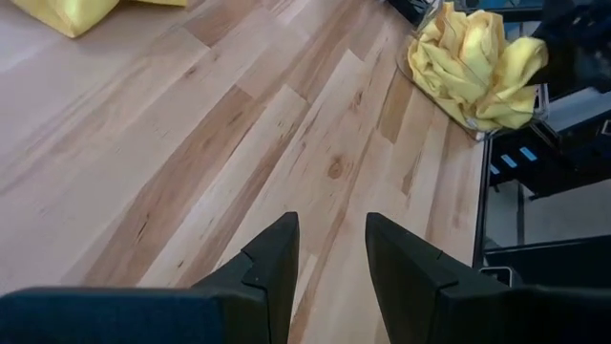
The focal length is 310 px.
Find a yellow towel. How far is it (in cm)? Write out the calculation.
Location: (472, 71)
Edges: (421, 35), (534, 101)
Size in the image = √((534 − 421)² + (101 − 35)²) = 131 px
Real size ≈ 20.9 cm
Distance = focal length × real size / size in the image = 310 × 20.9 / 131 = 49.5 cm
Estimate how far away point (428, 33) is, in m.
0.482
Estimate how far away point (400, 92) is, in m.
0.504
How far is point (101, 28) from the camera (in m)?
0.293
